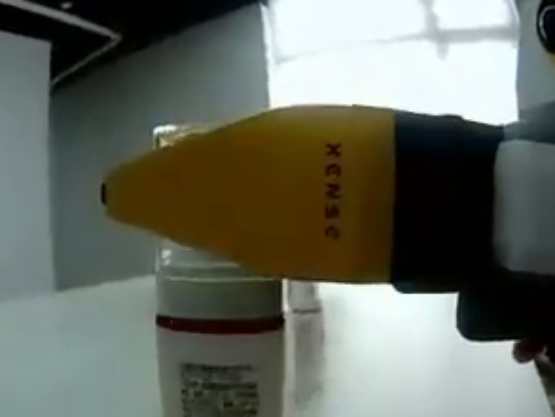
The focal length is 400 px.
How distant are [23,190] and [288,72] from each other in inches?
80.08

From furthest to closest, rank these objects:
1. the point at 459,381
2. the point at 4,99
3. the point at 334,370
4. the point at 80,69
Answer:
the point at 80,69, the point at 4,99, the point at 334,370, the point at 459,381

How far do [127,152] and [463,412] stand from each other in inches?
125.90

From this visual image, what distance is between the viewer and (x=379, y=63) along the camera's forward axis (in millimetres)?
2375

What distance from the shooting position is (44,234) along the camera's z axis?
259.4 centimetres

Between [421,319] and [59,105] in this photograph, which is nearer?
[421,319]

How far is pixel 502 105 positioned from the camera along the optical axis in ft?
6.832

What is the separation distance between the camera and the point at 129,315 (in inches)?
29.58

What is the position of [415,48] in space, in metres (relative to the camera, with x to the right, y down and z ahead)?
(0.889, -1.014, 2.290)

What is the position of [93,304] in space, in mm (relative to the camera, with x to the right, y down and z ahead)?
(-449, 231, 891)

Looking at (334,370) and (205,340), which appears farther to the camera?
(334,370)

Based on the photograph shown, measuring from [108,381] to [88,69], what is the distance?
373.1 centimetres

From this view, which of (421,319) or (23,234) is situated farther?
(23,234)

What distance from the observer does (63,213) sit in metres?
3.451

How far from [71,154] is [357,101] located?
2645 mm

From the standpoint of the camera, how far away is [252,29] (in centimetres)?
266.8

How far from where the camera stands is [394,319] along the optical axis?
64.7 centimetres

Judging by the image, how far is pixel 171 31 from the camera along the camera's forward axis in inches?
116.64

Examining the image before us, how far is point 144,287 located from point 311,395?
88.6 centimetres

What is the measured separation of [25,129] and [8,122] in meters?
0.157

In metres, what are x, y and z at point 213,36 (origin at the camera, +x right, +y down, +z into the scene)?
(-0.443, -1.302, 2.807)

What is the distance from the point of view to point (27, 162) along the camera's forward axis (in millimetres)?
2504

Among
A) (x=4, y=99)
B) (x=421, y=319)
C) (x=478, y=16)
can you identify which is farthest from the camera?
(x=4, y=99)
